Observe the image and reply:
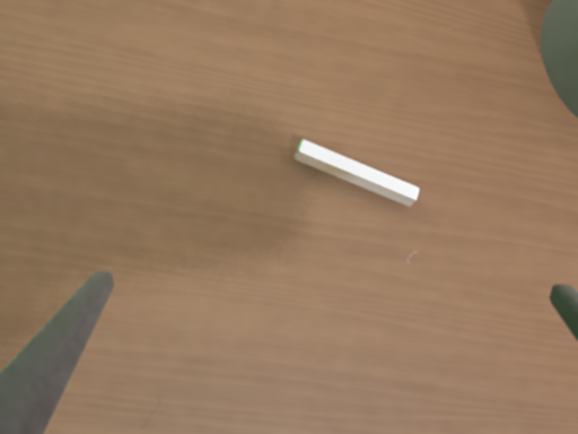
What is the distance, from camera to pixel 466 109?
219mm

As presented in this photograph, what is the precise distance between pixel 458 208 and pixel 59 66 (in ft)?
0.489

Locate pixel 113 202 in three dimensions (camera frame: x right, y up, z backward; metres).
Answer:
(-0.056, 0.005, -0.179)

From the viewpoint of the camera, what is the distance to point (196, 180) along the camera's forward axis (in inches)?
7.37

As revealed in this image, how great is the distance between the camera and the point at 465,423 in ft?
0.639

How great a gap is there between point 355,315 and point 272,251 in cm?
3.6

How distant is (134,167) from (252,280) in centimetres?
5.4

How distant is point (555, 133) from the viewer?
0.227 m

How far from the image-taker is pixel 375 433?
0.611ft

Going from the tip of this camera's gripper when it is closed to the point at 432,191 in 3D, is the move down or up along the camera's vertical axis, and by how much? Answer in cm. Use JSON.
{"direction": "up", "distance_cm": 2.4}

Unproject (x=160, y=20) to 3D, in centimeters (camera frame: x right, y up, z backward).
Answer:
(-4.5, 6.8, -19.4)

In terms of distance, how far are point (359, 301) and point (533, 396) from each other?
7.5 centimetres

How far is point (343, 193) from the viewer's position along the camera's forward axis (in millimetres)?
199

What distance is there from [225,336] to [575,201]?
149 millimetres

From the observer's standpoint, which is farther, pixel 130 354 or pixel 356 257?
pixel 356 257

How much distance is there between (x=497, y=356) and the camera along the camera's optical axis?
203mm

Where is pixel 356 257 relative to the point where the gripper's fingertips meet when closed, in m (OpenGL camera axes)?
(0.014, 0.001, -0.077)

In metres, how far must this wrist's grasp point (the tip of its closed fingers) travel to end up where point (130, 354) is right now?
0.083

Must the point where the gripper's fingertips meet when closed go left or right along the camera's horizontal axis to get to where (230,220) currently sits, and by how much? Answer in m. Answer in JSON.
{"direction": "left", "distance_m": 0.029}

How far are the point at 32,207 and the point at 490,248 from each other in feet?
0.527

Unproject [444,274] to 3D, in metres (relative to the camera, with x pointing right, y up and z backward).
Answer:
(0.057, -0.021, -0.203)

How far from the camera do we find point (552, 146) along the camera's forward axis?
22.6 cm

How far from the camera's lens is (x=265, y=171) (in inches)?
7.63
